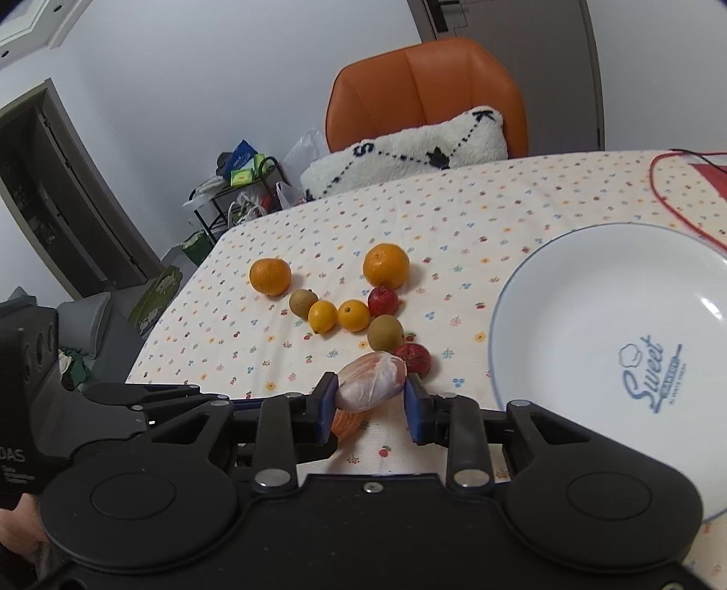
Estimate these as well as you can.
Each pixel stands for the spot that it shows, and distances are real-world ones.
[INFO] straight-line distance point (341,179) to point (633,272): 0.629 m
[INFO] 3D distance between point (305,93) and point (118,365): 1.680 m
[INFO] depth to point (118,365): 1.219 m
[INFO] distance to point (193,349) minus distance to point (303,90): -1.244 m
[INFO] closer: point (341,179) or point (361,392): Point (361,392)
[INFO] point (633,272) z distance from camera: 0.193 m
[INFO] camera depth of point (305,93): 1.578 m
